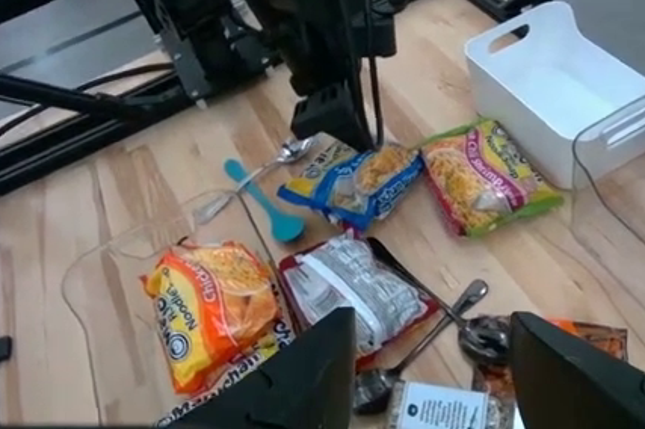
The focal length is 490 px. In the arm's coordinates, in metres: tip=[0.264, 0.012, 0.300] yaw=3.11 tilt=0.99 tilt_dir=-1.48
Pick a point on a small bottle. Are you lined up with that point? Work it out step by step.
Small bottle: pixel (450, 417)
Spot straight below the gripper: below the picture
Offset right in the picture ≈ -0.014 m
Offset up in the picture ≈ 0.061 m
Picture right, in the arm's axes = (cos(yaw), sin(yaw)) = (cos(3.11), sin(3.11)) = (-1.000, 0.032)
Picture up, in the arm's axes = (-sin(yaw), cos(yaw)) = (-0.032, -1.000)
Move = offset right × picture right + offset up × picture up = -0.014 × (-1.000, 0.032) + 0.061 × (-0.032, -1.000) = (0.012, -0.061) m
Target = tip + move = (0.264, 0.012) + (0.012, -0.061) = (0.276, -0.049) m
Length of the move = √(0.012² + (-0.061)²) = 0.062 m
Lined up (within 0.02 m)? 0.062 ≥ 0.02, so no
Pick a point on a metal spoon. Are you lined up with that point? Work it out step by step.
Metal spoon: pixel (434, 328)
Spot straight below the gripper: below the picture
Offset right in the picture ≈ -0.026 m
Offset up in the picture ≈ 0.153 m
Picture right, in the arm's axes = (cos(yaw), sin(yaw)) = (cos(3.11), sin(3.11)) = (-1.000, 0.032)
Picture up, in the arm's axes = (-sin(yaw), cos(yaw)) = (-0.032, -1.000)
Move = offset right × picture right + offset up × picture up = -0.026 × (-1.000, 0.032) + 0.153 × (-0.032, -1.000) = (0.021, -0.154) m
Target = tip + move = (0.264, 0.012) + (0.021, -0.154) = (0.285, -0.142) m
Length of the move = √(0.021² + (-0.154)²) = 0.155 m
Lined up (within 0.02 m)? 0.155 ≥ 0.02, so no
